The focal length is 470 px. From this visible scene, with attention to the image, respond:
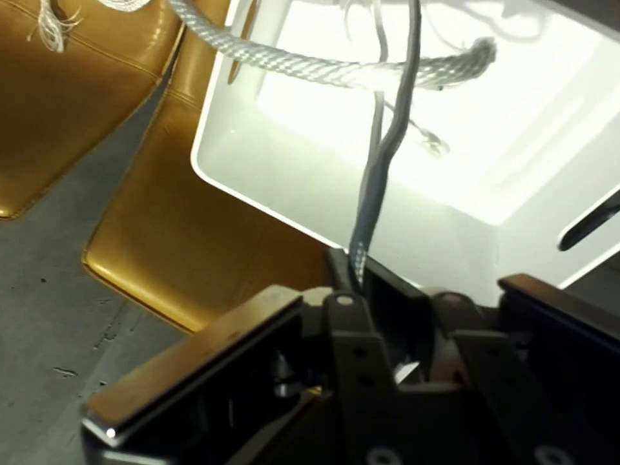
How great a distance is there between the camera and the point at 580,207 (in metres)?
0.489

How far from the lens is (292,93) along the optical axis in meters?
0.582

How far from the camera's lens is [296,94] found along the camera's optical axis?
1.905 ft

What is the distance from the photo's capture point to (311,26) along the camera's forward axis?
1.706 ft

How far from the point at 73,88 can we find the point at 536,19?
50.0 centimetres

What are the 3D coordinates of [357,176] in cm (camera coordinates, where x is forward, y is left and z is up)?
(59.9, -5.8, 7.0)

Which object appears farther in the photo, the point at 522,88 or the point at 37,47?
the point at 37,47

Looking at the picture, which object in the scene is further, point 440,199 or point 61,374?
point 440,199

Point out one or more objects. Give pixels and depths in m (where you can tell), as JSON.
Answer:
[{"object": "white bin", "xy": [440, 239], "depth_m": 0.583}, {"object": "tan chair", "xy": [196, 248], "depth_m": 0.536}, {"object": "thin cord", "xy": [387, 152]}]

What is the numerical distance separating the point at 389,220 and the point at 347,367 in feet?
1.610

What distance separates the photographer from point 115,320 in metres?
0.579

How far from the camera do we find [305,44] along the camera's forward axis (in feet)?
1.756

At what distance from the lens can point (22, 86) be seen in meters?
0.524

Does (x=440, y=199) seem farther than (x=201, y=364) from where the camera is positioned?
Yes

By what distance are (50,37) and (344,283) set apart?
1.968 feet

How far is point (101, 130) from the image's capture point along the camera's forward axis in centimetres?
52.7

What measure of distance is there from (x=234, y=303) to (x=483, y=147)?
0.335 metres

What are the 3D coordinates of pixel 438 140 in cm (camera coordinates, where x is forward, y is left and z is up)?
(57.0, -14.9, 10.8)
